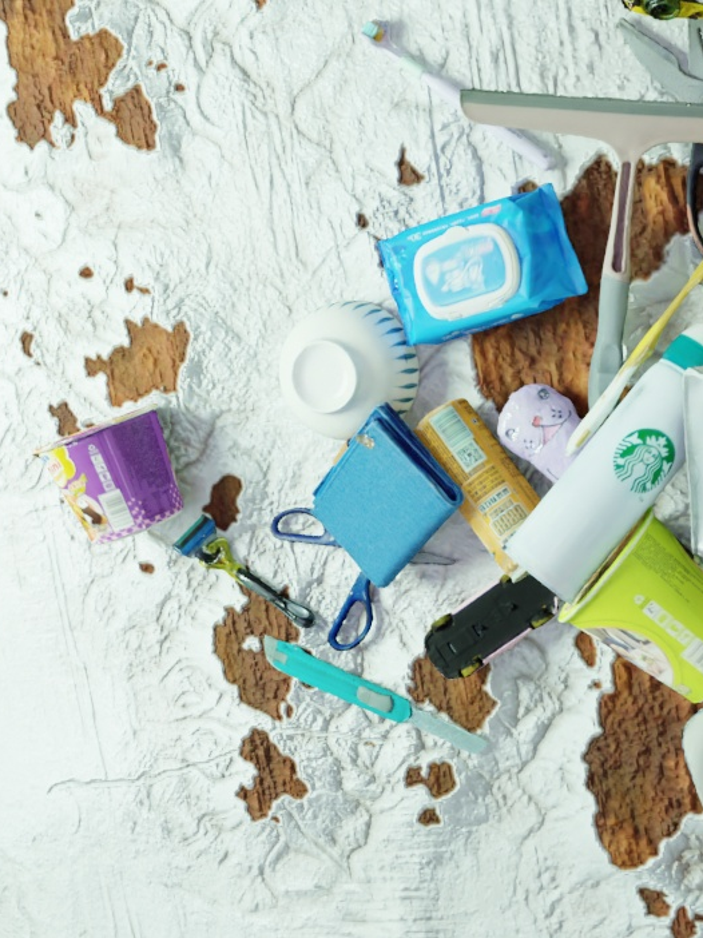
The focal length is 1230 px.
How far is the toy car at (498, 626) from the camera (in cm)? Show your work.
Opposite edges: (431, 663), (544, 586)
True size parallel to the image plane ≈ 11.2 cm
Size in pixels = √((544 − 431)² + (663 − 586)²) = 137 px
Depth = focal length × true size / size in pixels = 1230 × 11.2 / 137 = 100.6 cm
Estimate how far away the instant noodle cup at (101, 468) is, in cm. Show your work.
Opposite edges: (62, 498), (171, 459)
True size parallel to the image plane ≈ 10.1 cm
Size in pixels = √((171 − 62)² + (498 − 459)²) = 116 px
Depth = focal length × true size / size in pixels = 1230 × 10.1 / 116 = 107.1 cm
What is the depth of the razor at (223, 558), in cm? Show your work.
Opposite edges: (195, 521), (309, 627)
True size parallel to the image plane ≈ 13.8 cm
Size in pixels = √((309 − 195)² + (627 − 521)²) = 156 px
Depth = focal length × true size / size in pixels = 1230 × 13.8 / 156 = 108.8 cm
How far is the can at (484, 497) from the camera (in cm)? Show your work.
Opposite edges: (416, 425), (516, 568)
True size parallel to the image plane ≈ 13.8 cm
Size in pixels = √((516 − 416)² + (568 − 425)²) = 174 px
Depth = focal length × true size / size in pixels = 1230 × 13.8 / 174 = 97.6 cm
